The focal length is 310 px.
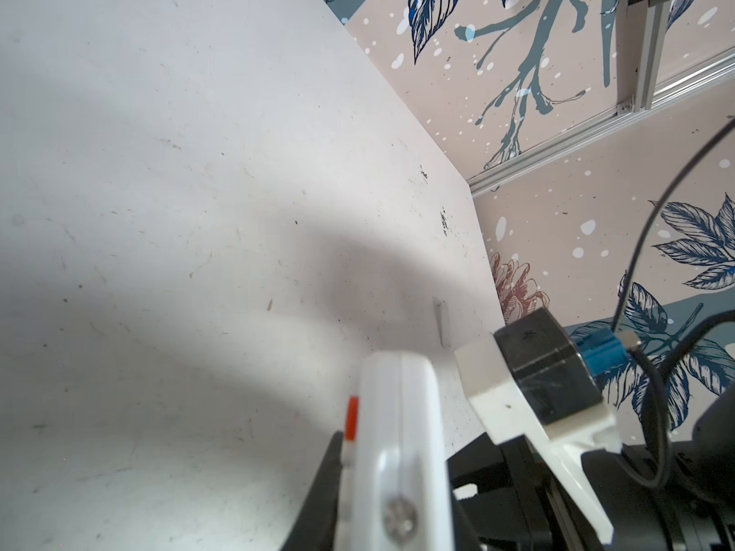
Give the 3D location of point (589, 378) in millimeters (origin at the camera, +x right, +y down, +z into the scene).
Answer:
(82, 35, 111)

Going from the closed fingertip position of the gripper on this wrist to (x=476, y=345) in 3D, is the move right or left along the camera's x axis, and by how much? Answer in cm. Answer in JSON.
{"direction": "right", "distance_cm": 4.6}

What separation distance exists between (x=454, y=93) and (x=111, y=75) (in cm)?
62.2

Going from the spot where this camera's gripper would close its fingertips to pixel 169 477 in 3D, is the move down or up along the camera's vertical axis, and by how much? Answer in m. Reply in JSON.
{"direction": "down", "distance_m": 0.034}

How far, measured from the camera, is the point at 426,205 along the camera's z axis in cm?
52.5

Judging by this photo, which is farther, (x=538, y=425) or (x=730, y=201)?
(x=730, y=201)

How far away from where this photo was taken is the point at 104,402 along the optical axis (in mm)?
131

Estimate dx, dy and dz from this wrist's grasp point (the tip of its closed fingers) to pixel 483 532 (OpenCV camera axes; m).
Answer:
(0.051, 0.062, 0.049)

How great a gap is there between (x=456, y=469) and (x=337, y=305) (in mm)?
142

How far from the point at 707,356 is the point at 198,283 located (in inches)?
32.84

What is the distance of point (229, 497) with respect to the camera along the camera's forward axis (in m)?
0.158

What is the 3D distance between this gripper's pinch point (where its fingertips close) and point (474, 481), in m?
0.109

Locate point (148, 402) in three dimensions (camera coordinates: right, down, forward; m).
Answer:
(-0.097, 0.053, 0.143)

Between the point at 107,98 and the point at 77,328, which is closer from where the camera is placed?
the point at 77,328

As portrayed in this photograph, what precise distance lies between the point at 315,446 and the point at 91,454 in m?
0.117

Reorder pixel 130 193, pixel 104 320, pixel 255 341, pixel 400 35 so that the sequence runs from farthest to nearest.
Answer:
pixel 400 35 > pixel 255 341 > pixel 130 193 > pixel 104 320

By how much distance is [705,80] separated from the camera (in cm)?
62.2

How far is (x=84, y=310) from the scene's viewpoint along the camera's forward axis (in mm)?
134

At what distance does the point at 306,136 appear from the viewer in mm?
298

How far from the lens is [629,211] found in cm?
67.1

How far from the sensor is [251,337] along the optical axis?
0.192m

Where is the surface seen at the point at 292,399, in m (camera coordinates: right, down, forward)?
(-0.048, 0.075, 0.204)

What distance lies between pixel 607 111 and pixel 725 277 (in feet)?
1.356

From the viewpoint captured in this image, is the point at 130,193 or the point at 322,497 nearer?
the point at 322,497

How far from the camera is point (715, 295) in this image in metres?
0.563

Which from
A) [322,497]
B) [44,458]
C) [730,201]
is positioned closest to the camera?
[322,497]

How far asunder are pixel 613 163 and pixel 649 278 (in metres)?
0.266
